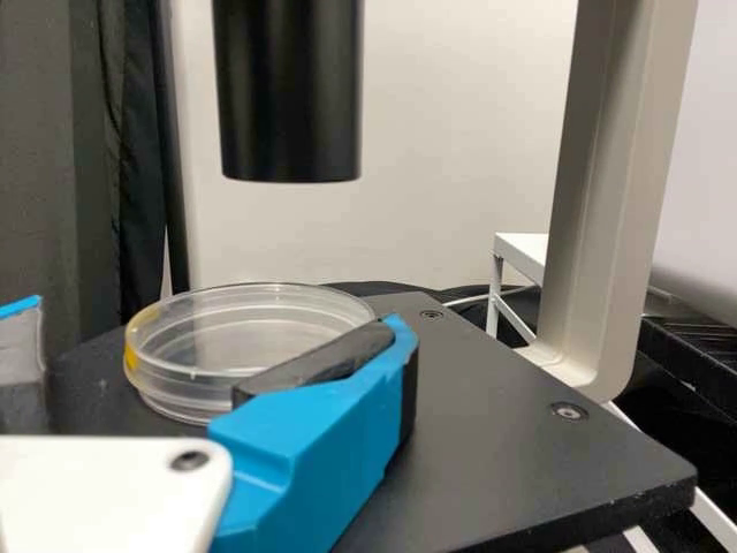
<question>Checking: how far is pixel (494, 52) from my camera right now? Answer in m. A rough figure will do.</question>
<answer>1.08 m</answer>
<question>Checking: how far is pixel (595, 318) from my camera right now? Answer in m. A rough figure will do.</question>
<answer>0.23 m</answer>
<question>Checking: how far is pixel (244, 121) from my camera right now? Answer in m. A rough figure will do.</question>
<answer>0.15 m</answer>
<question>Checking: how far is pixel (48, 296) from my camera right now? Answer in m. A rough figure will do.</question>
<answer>0.87 m</answer>
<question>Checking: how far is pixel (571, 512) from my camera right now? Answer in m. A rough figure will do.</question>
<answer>0.13 m</answer>
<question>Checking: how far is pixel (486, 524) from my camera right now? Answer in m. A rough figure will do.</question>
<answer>0.13 m</answer>
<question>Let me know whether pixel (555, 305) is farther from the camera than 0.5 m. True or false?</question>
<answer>false</answer>
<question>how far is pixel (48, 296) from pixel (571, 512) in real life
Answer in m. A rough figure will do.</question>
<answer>0.94 m</answer>
